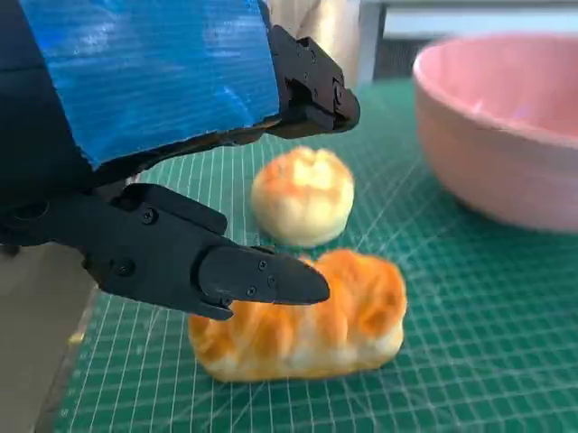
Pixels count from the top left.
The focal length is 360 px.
Would a 50 millimeters slot accommodate the round bun widthwise? Write 1 for yes and 0 for no.
0
ok so the round bun and the long golden bread, which one is further away from the camera in this shot
the round bun
Calculate the distance from the long golden bread at (307, 326) to the round bun at (302, 197). Roughly is fine.
93 millimeters
